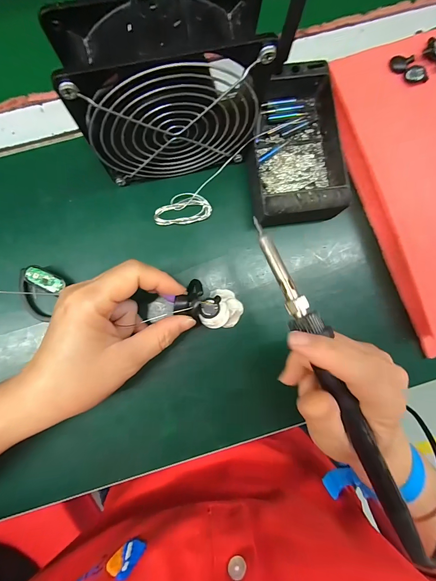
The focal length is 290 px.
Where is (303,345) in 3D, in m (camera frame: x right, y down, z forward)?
(0.044, 0.029, 0.153)

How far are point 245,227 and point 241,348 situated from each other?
109mm

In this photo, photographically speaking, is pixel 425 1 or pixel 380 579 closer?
pixel 380 579

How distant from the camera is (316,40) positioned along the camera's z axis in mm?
276

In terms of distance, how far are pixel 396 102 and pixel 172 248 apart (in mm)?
229

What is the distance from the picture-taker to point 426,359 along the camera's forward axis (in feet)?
0.872

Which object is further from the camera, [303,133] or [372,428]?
[303,133]

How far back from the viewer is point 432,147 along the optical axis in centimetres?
25.5

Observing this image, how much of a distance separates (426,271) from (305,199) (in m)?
0.117

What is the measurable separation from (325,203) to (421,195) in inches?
3.39

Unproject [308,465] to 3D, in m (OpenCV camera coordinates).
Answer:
(0.084, 0.163, 0.275)

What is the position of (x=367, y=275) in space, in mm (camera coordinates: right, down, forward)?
(133, -14, 268)

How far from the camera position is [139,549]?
7.39 inches

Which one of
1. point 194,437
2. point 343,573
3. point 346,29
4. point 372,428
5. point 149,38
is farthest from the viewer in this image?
point 346,29

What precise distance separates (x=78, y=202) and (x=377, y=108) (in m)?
0.270

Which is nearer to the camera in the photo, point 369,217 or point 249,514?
point 249,514

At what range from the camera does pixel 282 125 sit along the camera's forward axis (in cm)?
26.1

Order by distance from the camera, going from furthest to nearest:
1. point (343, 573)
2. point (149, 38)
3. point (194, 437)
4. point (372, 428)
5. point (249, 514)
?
point (194, 437), point (249, 514), point (343, 573), point (372, 428), point (149, 38)

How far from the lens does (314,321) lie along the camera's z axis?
0.565 feet

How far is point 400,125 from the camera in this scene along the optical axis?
0.254 metres

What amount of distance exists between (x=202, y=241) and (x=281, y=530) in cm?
22.7

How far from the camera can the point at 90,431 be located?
237 mm

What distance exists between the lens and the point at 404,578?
0.194 metres
